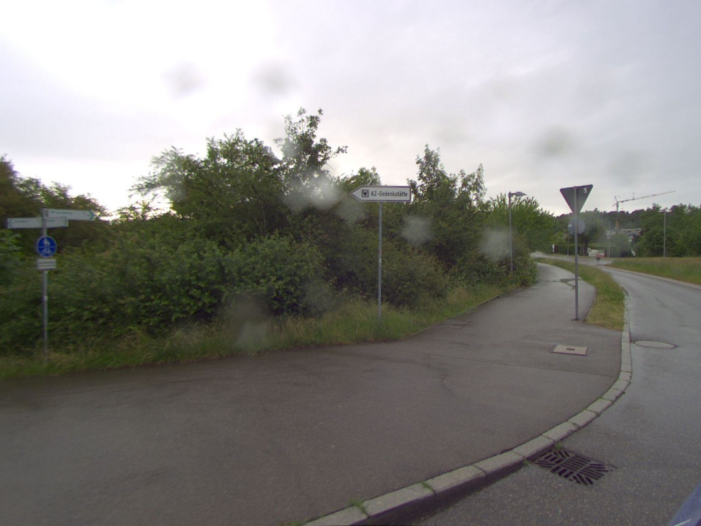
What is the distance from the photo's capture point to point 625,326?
931 centimetres

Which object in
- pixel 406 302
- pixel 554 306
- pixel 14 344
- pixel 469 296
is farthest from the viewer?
pixel 469 296

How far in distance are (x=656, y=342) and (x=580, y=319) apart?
240 cm

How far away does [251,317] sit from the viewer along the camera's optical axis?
9.60 meters

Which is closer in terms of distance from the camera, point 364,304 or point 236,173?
point 364,304

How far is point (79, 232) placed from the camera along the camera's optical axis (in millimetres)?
17154

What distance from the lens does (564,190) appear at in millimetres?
10835

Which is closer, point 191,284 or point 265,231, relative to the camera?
point 191,284

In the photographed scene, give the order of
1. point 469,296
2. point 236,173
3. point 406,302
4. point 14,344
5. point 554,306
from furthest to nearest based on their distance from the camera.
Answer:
1. point 469,296
2. point 236,173
3. point 554,306
4. point 406,302
5. point 14,344

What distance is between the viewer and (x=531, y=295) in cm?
1683

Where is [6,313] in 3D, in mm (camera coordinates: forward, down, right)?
(10123, 1077, -7656)

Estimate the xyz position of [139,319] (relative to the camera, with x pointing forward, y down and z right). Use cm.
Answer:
(957, 116, -451)

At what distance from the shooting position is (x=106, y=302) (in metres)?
9.57

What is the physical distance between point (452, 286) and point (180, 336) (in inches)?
347

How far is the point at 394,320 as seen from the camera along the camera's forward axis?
32.9ft

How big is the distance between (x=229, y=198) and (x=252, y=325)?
4177 millimetres

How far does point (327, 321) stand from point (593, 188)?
7116 mm

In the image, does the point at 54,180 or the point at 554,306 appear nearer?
the point at 554,306

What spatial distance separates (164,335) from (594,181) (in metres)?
10.4

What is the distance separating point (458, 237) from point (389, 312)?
930cm

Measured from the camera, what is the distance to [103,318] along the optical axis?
31.0ft

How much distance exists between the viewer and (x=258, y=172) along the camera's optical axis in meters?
12.6

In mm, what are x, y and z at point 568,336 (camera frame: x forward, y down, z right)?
(8363, 1397, 4288)
